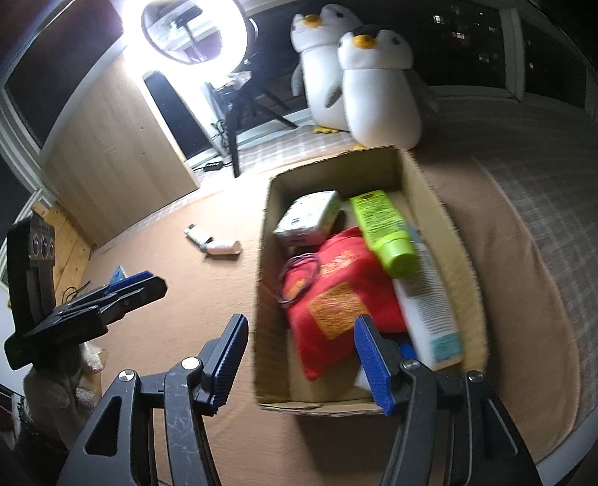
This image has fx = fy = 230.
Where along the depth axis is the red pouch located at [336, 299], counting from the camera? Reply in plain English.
About 6.9 inches from the camera.
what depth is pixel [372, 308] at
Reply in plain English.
Estimated at 6.7 inches.
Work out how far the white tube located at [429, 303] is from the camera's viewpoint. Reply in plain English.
Its depth is about 6.4 inches.
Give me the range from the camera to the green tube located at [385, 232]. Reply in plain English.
That's 7.8 inches.
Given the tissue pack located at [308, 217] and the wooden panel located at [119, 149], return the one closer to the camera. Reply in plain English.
The tissue pack, by the look of it.
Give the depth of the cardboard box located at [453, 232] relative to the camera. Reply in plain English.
I'd say 6.3 inches.
